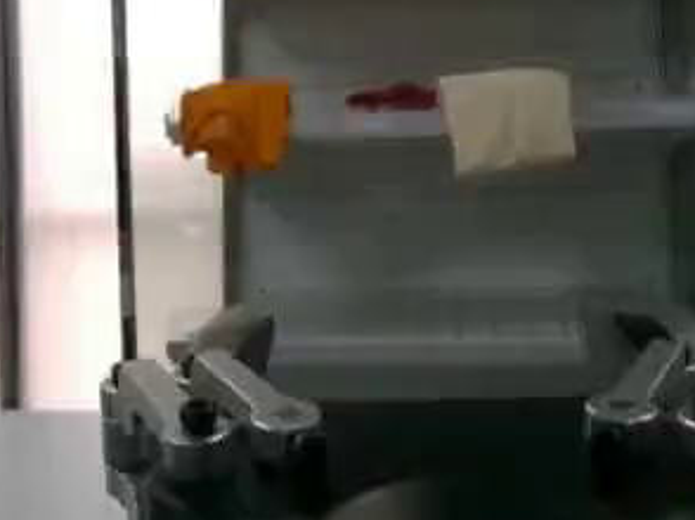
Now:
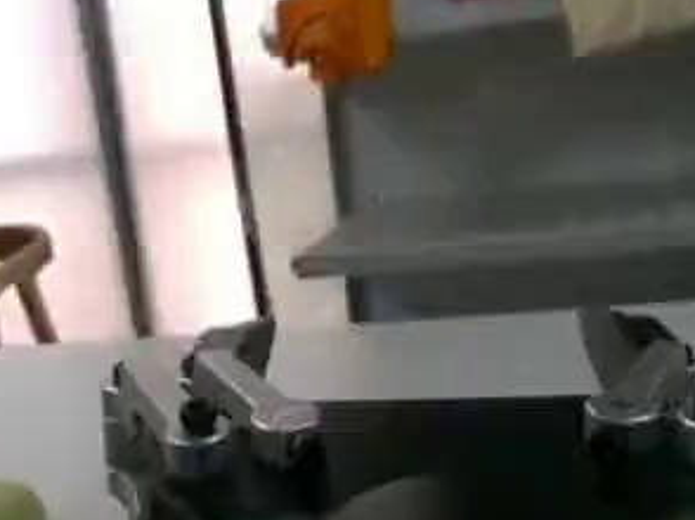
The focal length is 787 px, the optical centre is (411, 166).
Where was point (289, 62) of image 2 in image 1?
[188, 152]
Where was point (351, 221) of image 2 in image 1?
[234, 310]
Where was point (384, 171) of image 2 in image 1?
[274, 264]
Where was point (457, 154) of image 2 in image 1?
[347, 255]
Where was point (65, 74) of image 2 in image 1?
out of view
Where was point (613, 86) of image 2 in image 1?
[498, 204]
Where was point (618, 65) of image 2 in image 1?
[504, 184]
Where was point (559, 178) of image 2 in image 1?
[441, 286]
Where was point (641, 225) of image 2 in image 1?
[506, 338]
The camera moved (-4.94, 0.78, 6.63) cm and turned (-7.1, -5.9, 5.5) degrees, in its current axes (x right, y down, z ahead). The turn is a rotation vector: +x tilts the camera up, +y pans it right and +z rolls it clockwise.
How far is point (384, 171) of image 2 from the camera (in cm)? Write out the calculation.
Same point in image 1: (274, 264)
Lens distortion: small
With the camera's turn undone = (274, 264) rotated by (7.1, 5.9, -5.5) degrees = (362, 174)
Disparity in x = 362 − 384 = -22 px
Pixels from centre = 362 − 411 = -49 px
Depth = (focal length × move right − pixels from centre × move ahead) ÷ disparity = (787 × (-4.94) − (-49) × 6.63) ÷ (-22) = (-3887.78 − (-324.87)) ÷ (-22) = -3562.91 ÷ (-22) = 162.0 cm
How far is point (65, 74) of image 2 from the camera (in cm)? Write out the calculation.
Same point in image 1: out of view, so can't triangulate
Depth by eye ≈ 204.3 cm
